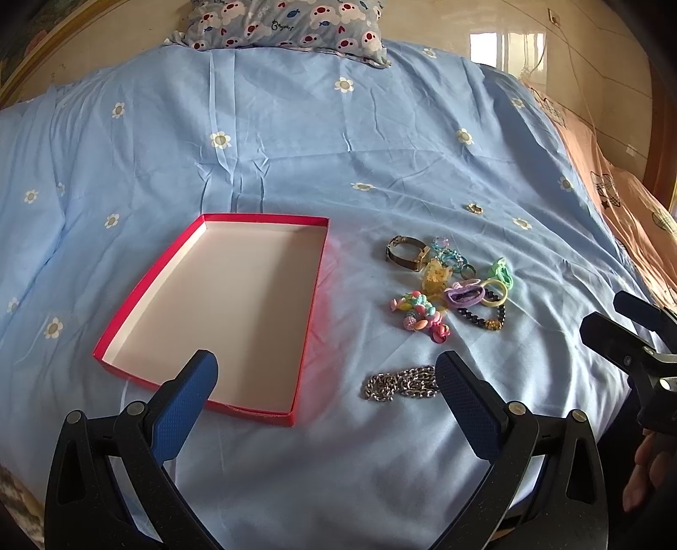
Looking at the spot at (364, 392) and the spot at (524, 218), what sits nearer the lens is the spot at (364, 392).
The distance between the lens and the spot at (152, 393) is 18.6 cm.
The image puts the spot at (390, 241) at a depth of 34.7 cm.
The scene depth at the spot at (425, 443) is 15.3 cm.
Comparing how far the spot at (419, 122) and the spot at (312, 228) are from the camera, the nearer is the spot at (312, 228).
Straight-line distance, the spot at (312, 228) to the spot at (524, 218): 44.7 cm.
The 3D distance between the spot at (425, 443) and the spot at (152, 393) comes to 23.6 cm.
